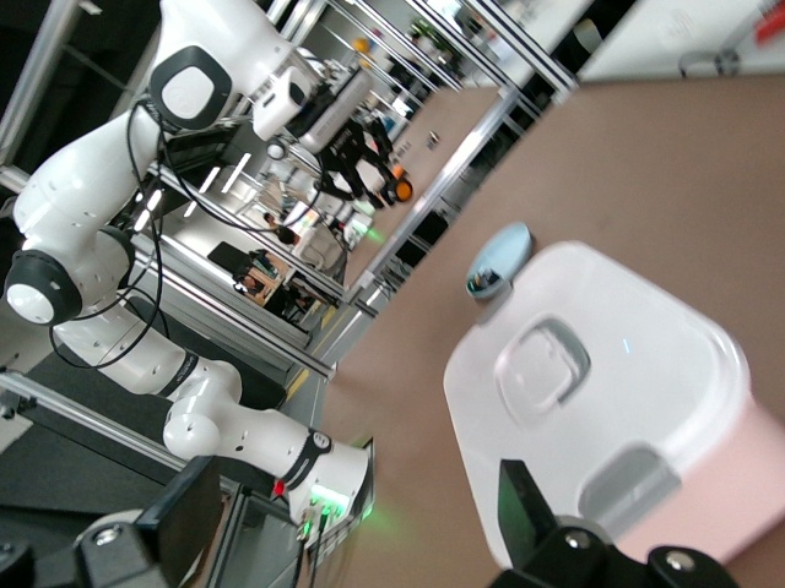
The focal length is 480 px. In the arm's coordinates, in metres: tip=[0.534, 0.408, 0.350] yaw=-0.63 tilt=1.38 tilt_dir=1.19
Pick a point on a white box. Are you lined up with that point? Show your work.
White box: at (651, 366)
Spot straight below the gripper: below the picture
Offset right in the picture ≈ 0.070 m
Offset up in the picture ≈ 0.160 m
Picture right, in the arm's axes = (cos(yaw), sin(yaw)) = (cos(-0.63), sin(-0.63)) = (0.808, -0.589)
Picture up, in the arm's axes = (-sin(yaw), cos(yaw)) = (0.589, 0.808)
Move = offset right × picture right + offset up × picture up = 0.070 × (0.808, -0.589) + 0.160 × (0.589, 0.808) = (0.151, 0.088) m
New position = tip + move = (0.534, 0.408) + (0.151, 0.088) = (0.685, 0.496) m
Length of the move = √(0.151² + 0.088²) = 0.175 m
Lined up (within 0.02 m)? 0.175 ≥ 0.02, so no
